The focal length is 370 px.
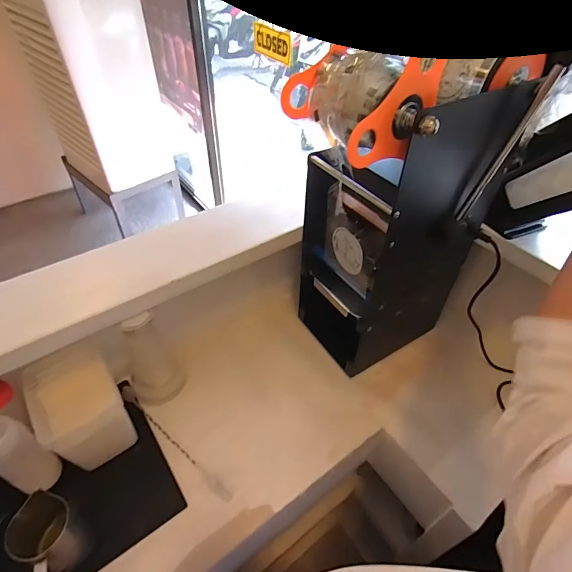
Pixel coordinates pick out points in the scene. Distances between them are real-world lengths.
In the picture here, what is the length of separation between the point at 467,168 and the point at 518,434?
406mm

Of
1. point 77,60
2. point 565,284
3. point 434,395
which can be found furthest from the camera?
point 77,60

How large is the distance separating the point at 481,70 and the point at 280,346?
2.062ft

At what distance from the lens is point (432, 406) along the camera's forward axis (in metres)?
0.76

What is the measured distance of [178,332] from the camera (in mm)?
816

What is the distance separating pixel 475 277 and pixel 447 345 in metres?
0.17

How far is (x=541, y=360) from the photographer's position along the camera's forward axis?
0.32 meters

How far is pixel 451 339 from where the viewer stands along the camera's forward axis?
0.87m

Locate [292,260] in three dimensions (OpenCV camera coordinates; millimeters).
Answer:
(16, -65, 935)

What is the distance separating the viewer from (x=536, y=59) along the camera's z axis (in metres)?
0.52

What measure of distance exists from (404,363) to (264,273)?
39.3 centimetres

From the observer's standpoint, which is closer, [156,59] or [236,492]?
[236,492]

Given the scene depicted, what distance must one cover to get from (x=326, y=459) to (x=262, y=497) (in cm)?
13.7

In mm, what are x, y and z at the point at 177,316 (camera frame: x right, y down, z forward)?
(-241, 67, 826)

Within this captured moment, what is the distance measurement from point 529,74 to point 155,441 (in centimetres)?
85.7

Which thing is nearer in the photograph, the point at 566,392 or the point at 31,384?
the point at 566,392

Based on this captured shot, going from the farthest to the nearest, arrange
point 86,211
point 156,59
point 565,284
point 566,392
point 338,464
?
1. point 86,211
2. point 156,59
3. point 338,464
4. point 565,284
5. point 566,392

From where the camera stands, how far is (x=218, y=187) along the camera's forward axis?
2.16m

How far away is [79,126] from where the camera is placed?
2.10m

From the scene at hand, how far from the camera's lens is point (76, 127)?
209.4cm

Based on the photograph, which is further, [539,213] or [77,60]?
[77,60]

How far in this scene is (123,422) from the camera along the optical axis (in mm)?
626

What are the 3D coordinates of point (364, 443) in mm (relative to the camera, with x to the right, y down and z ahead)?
(153, 305, 718)
